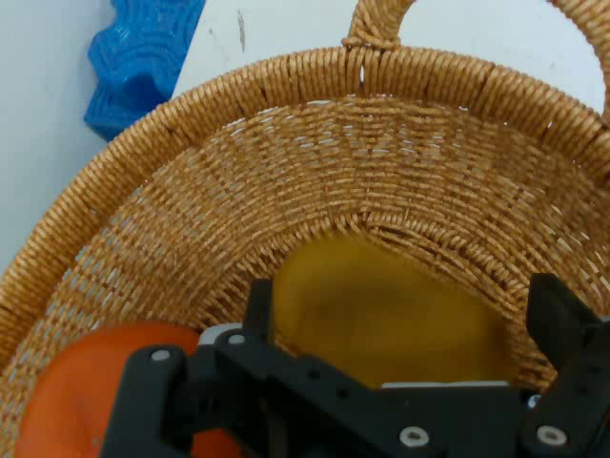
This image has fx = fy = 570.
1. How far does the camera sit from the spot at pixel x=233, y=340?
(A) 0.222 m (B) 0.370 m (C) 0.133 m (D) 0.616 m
(C) 0.133 m
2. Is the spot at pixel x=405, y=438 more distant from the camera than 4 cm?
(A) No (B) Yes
(B) Yes
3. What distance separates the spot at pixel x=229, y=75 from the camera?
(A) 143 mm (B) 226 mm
(B) 226 mm
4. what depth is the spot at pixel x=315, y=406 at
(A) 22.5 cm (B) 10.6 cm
(B) 10.6 cm
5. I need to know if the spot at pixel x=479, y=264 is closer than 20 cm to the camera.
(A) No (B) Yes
(A) No
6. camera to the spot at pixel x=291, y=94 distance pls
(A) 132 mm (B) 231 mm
(B) 231 mm
